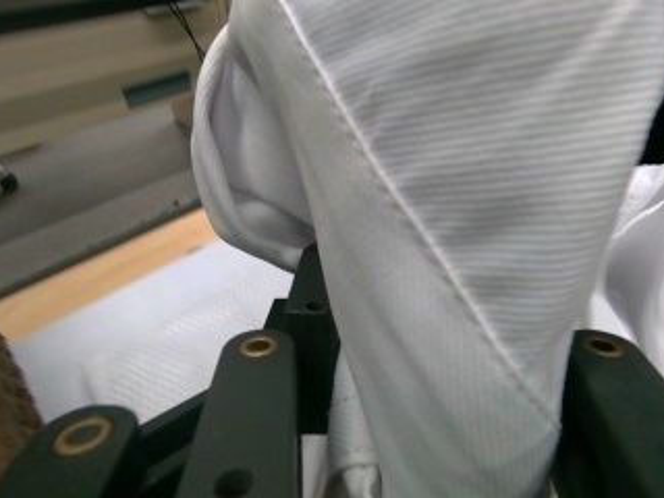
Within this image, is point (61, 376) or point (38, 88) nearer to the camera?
point (61, 376)

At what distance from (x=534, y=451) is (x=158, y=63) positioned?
154.4 cm

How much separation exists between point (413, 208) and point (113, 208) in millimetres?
1614

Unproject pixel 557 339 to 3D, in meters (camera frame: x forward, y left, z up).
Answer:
(0.063, -0.032, -0.013)

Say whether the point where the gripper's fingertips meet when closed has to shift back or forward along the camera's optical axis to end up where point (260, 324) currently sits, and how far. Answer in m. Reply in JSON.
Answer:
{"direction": "forward", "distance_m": 0.278}

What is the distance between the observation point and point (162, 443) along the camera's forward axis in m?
0.069

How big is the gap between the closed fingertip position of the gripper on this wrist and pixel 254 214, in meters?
0.038

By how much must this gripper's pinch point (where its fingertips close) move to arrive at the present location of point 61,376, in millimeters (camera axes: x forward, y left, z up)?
(242, 223, -91)

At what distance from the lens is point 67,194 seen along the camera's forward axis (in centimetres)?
156.5

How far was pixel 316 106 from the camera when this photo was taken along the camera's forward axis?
68 mm

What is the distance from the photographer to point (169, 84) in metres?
1.428

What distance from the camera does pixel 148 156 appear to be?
5.747 ft

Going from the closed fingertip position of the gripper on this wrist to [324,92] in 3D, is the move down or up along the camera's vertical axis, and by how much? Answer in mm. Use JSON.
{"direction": "up", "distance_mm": 30}

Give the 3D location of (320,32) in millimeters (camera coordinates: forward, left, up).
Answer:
(65, 2, 31)

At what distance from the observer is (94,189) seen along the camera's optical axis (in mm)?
1577

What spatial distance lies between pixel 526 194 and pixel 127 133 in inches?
81.56

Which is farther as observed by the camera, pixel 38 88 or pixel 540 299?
pixel 38 88

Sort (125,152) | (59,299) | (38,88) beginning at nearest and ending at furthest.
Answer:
(59,299) < (38,88) < (125,152)

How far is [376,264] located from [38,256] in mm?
1516

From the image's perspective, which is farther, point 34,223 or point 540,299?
point 34,223

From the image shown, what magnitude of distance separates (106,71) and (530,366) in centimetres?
150.6

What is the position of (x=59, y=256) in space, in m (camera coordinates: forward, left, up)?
(1.325, 0.780, -0.021)

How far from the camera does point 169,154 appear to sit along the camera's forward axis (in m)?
1.760

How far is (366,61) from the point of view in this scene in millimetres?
62

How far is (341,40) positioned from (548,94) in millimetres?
29

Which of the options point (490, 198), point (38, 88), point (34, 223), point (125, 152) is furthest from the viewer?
point (125, 152)

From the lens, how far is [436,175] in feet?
0.203
